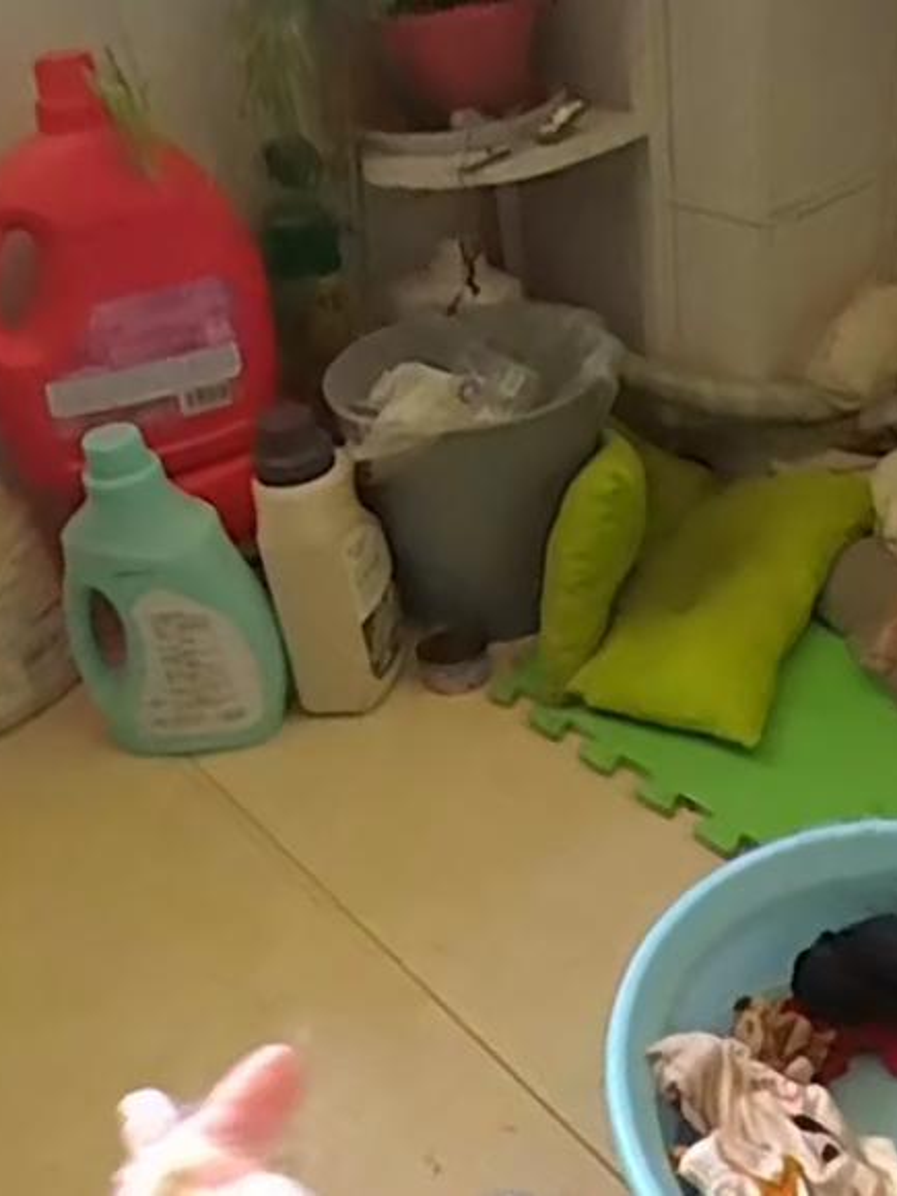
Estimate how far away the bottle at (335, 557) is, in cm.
110.3
